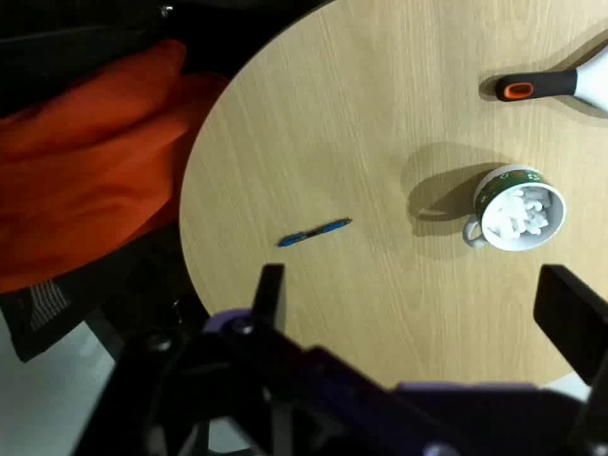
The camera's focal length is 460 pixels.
Query: what depth is the pen @ (314, 233) at
Result: I'd estimate 81.1 cm.
Query: what depth is the mug @ (494, 188) at
Result: I'd estimate 67.9 cm.
Query: what depth is the round table @ (356, 120) at
Result: I'd estimate 68.8 cm.
Query: what depth is pixel (452, 134) at
Result: I'd estimate 69.4 cm.
